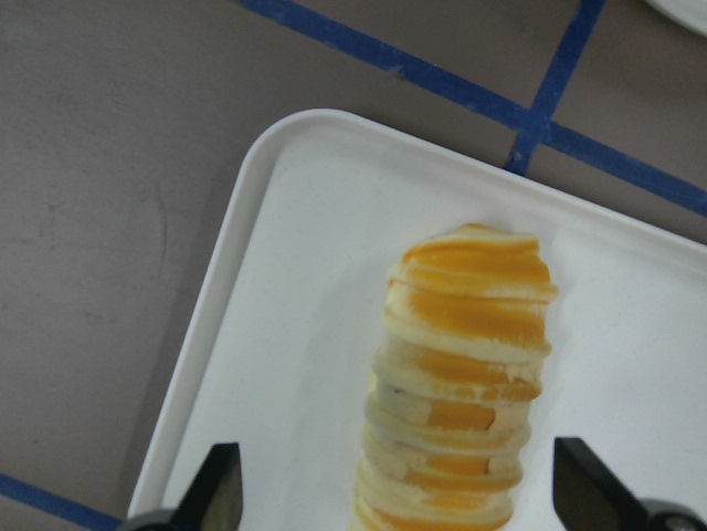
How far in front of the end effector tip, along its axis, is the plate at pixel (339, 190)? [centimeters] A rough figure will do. around 6 centimetres
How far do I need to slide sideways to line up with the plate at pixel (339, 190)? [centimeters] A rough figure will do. left 2 centimetres
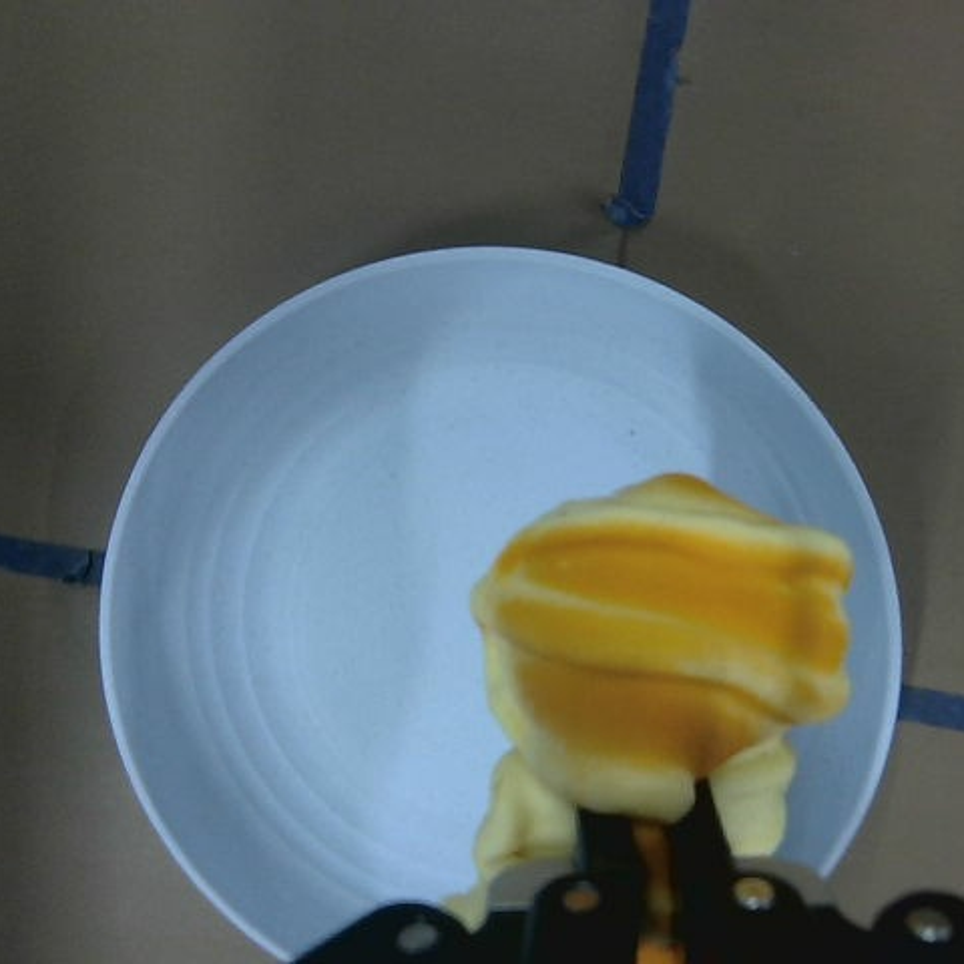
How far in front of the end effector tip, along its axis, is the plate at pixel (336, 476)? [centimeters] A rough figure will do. around 10 centimetres
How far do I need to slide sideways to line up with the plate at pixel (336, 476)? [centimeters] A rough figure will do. left 8 centimetres
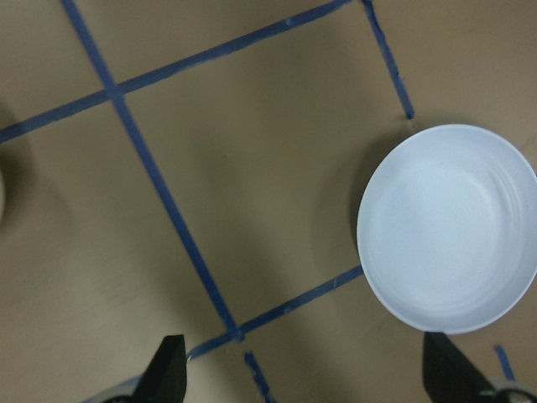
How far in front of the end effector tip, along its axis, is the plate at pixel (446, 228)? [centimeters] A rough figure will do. around 23 centimetres
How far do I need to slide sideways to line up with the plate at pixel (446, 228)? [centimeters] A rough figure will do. right 16 centimetres
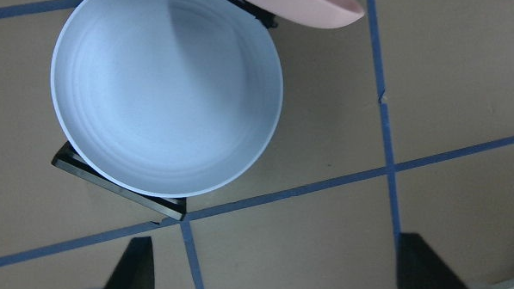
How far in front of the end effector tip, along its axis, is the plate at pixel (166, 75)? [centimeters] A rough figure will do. around 23 centimetres
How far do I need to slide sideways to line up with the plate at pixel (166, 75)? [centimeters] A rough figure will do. left 8 centimetres
